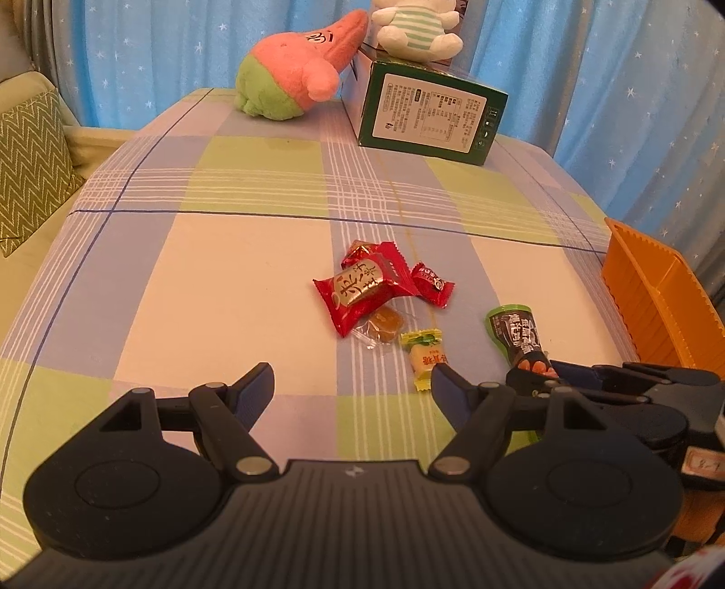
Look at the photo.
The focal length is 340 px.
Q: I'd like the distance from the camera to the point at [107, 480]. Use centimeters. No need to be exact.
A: I'd say 5 cm.
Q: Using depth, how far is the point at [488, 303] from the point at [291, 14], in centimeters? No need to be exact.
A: Looks like 78 cm.
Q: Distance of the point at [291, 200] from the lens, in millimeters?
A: The depth is 324 mm.
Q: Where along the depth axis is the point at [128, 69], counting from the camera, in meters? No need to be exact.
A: I'd estimate 0.72 m.
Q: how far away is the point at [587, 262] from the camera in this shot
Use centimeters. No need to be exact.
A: Its depth is about 37 cm.
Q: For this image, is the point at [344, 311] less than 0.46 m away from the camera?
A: yes
